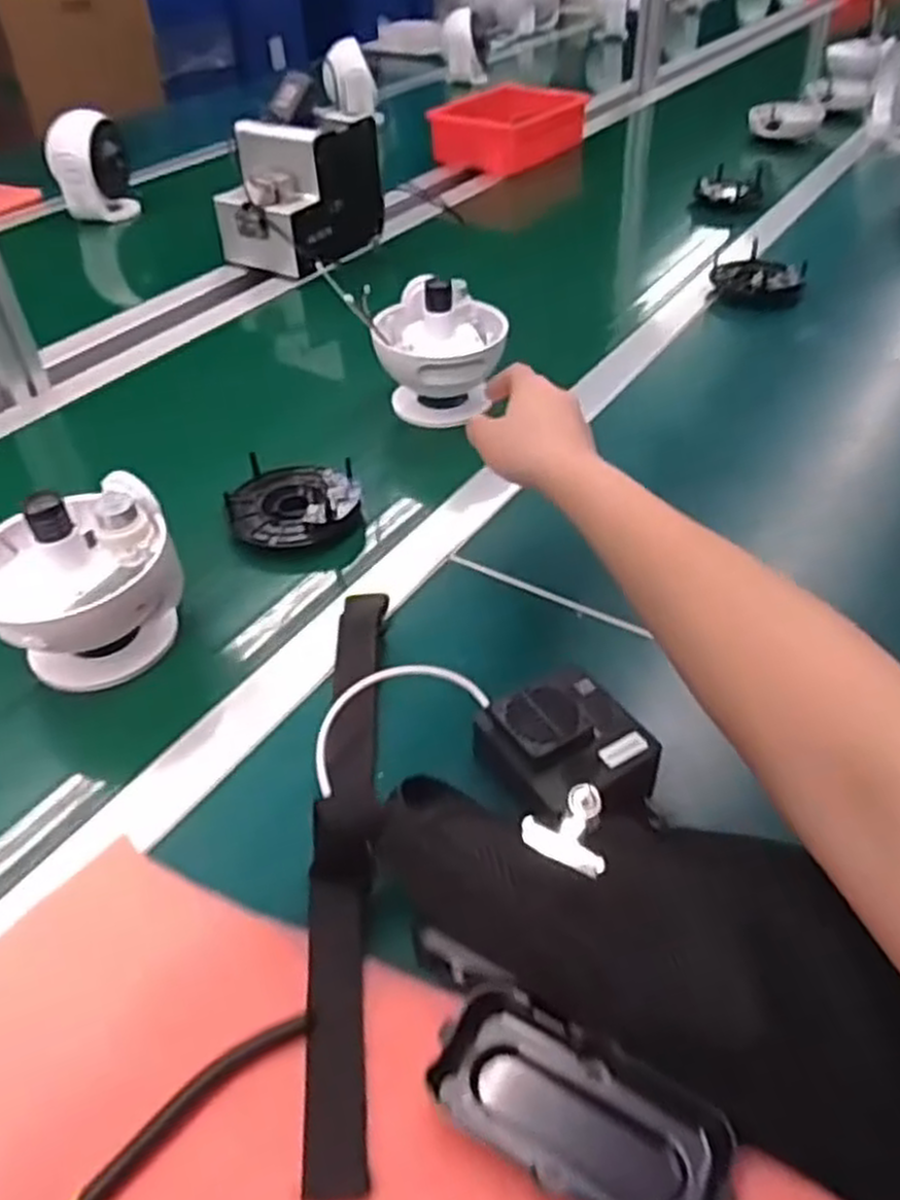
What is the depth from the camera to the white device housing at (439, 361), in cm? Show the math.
Edge pixels: (430, 273), (430, 429)
True size across the view ≈ 13.9 cm
Size in pixels = 429 - 273 = 156 px
Focal length ≈ 820 px
Distance = focal length × true size / size in pixels = 820 × 13.9 / 156 = 73.1 cm
